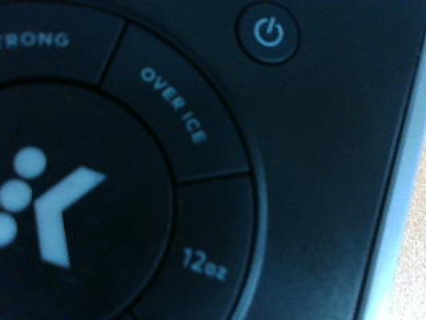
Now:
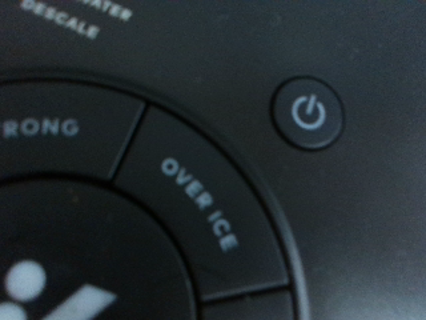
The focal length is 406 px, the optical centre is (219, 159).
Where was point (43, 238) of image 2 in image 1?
[43, 129]
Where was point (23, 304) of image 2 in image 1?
[28, 181]
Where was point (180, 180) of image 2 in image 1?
[157, 86]
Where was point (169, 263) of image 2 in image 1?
[149, 152]
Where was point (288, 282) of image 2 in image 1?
[248, 169]
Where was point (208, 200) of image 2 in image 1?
[181, 103]
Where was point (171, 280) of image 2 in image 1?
[150, 165]
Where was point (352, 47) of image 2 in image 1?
out of view
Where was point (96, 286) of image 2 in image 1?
[89, 167]
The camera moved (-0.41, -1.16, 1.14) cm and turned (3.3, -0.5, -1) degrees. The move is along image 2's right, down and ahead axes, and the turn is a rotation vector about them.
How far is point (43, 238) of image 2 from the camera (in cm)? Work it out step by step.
Match in image 1: (43, 129)
Lens distortion: small
Without the rotation = (43, 129) rotated by (-3.3, 0.5, 1) degrees = (48, 149)
Disparity in y = 149 - 238 = -89 px
Pixels from centre = 149 - 159 = -10 px
Depth = (focal length × move down - pixels from centre × move ahead) / disparity = (406 × (-1.16) - (-10) × 1.14) / (-89) = (-470.96 - (-11.4)) / (-89) = -459.56 / (-89) = 5.2 cm
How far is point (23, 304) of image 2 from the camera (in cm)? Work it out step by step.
Match in image 1: (28, 181)
Lens distortion: small
Without the rotation = (28, 181) rotated by (-3.3, 0.5, 1) degrees = (31, 201)
Disparity in y = 201 - 304 = -103 px
Pixels from centre = 201 - 159 = 42 px
Depth = (focal length × move down - pixels from centre × move ahead) / disparity = (406 × (-1.16) - 42 × 1.14) / (-103) = (-470.96 - 47.88) / (-103) = -518.84 / (-103) = 5.0 cm
